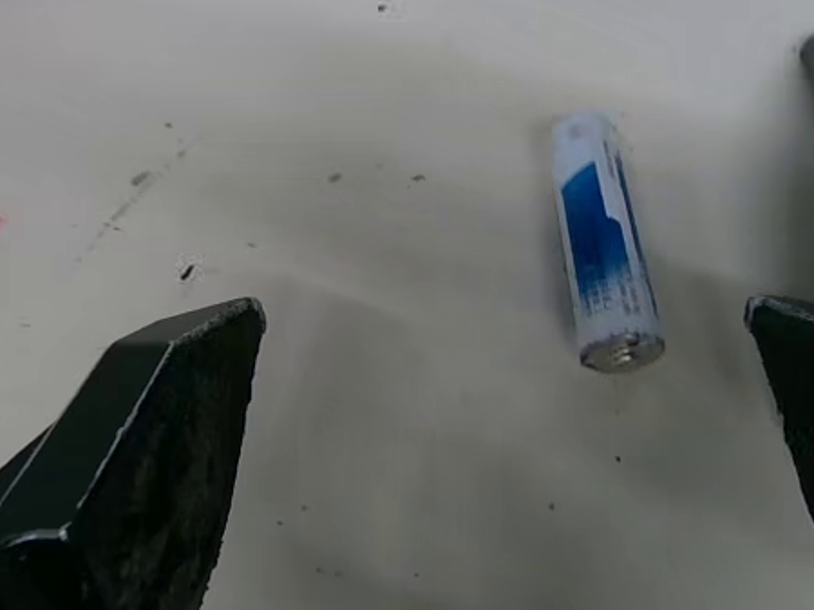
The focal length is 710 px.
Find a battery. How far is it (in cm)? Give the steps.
Location: (614, 305)
Edge pixels: (565, 249), (636, 235)
Size in the image = √((636 − 565)² + (249 − 235)²) = 72 px
Real size ≈ 1.2 cm
Distance from the camera = focal length × real size / size in the image = 710 × 1.2 / 72 = 11.8 cm
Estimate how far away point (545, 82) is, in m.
0.151
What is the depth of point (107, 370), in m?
0.070
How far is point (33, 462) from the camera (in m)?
0.060
